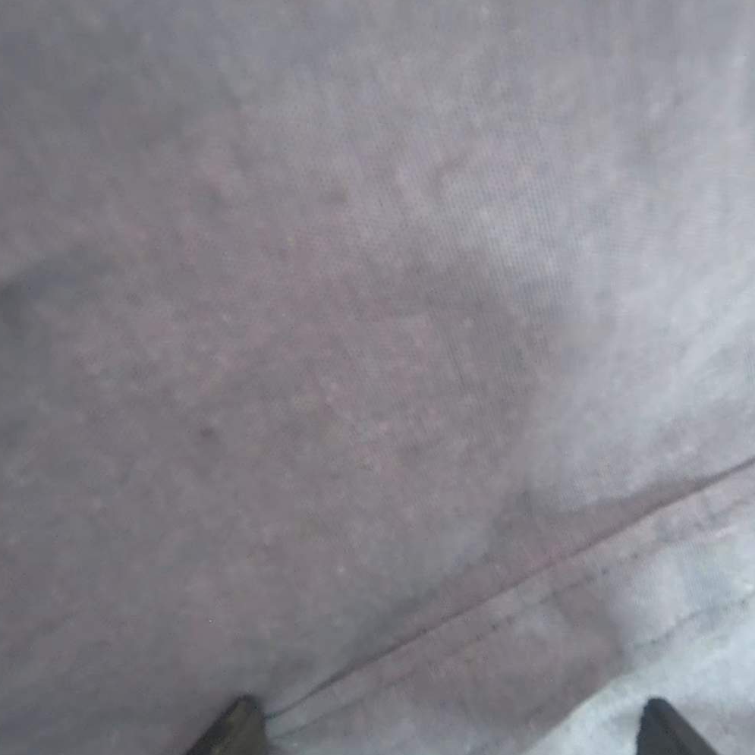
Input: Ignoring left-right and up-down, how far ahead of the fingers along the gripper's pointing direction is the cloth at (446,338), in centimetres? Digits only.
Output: 2.7
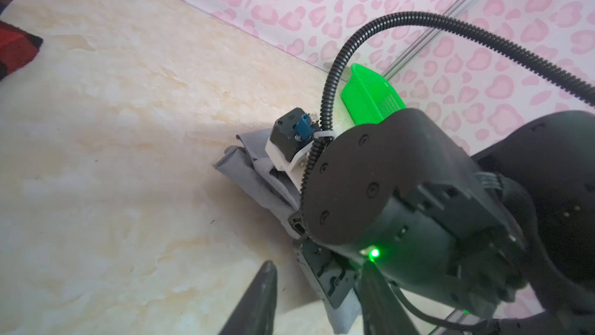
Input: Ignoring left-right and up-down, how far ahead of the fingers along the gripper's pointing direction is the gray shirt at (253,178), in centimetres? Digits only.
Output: 19.5
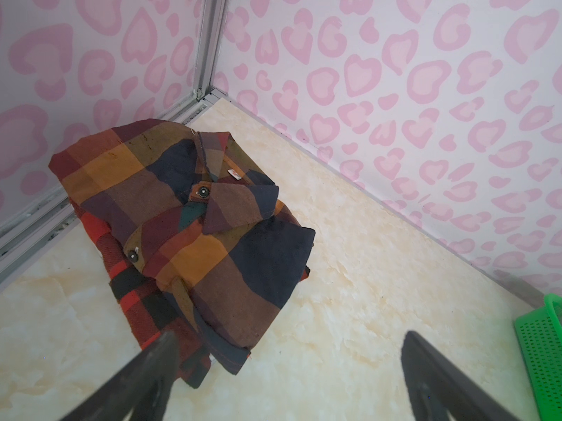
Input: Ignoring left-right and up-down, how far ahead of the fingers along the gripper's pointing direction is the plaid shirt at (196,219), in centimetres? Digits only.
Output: 16.9
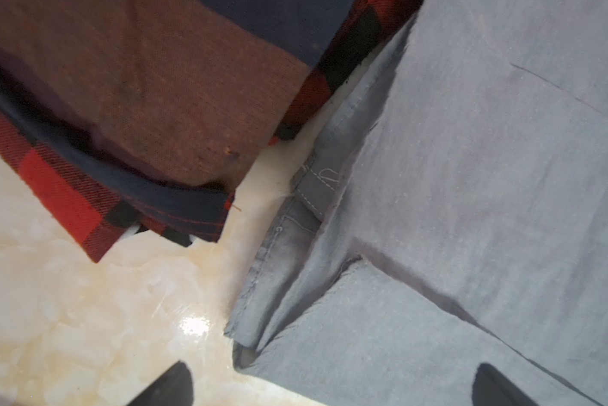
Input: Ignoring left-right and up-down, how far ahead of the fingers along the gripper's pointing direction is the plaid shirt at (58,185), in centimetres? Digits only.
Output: 5.9
